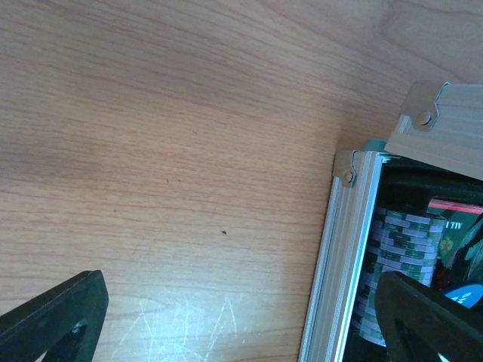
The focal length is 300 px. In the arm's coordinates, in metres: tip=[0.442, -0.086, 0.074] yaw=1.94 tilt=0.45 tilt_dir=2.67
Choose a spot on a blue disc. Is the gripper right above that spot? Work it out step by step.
Blue disc: pixel (466, 294)
Going straight down, the gripper lands at: (200, 234)
Error right in the image ≈ 0.168 m
Error up in the image ≈ -0.051 m
Image right, in the arm's axes = (cos(yaw), sin(yaw)) = (cos(1.94), sin(1.94)) = (-0.361, 0.933)
Image up, in the arm's axes = (-sin(yaw), cos(yaw)) = (-0.933, -0.361)
Move = error right × image right + error up × image up = 0.168 × (-0.361, 0.933) + (-0.051) × (-0.933, -0.361) = (-0.013, 0.175) m
Target = tip + move = (0.442, -0.086) + (-0.013, 0.175) = (0.429, 0.089) m
Length of the move = √((-0.013)² + 0.175²) = 0.175 m
Lined up (within 0.02 m)? 0.175 ≥ 0.02, so no
